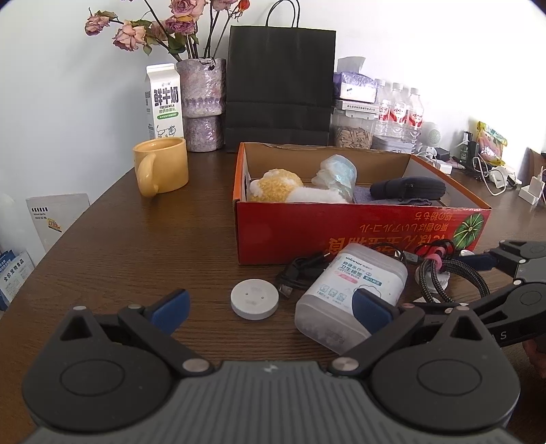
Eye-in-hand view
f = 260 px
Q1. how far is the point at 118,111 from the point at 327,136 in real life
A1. 62.5 cm

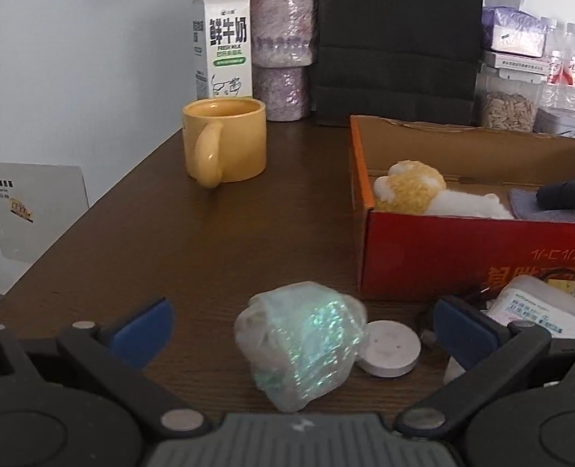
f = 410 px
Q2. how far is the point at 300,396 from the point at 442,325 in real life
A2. 7.7 cm

